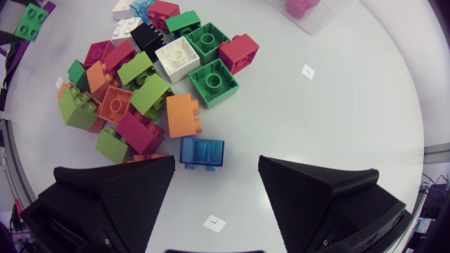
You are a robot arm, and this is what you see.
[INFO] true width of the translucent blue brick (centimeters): 1.8
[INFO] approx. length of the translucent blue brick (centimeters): 3.1
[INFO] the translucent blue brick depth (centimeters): 11.3
